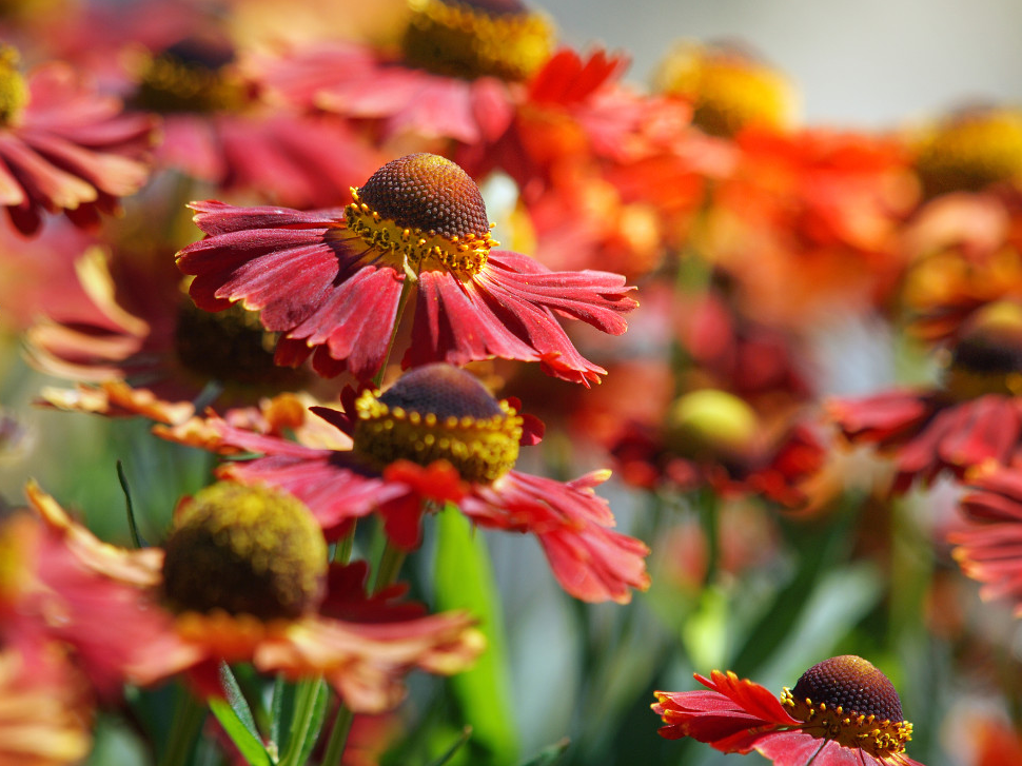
Q1. So how long's the yellow pollen ring at [437, 438]?
(A) 18 mm
(B) 34 mm
(C) 64 mm
A1. (A) 18 mm

Q2. So how far away from us is the yellow pollen ring at [437, 438] in this picture?
(A) 454 mm
(B) 208 mm
(C) 44 mm
(D) 95 mm
A2. (B) 208 mm

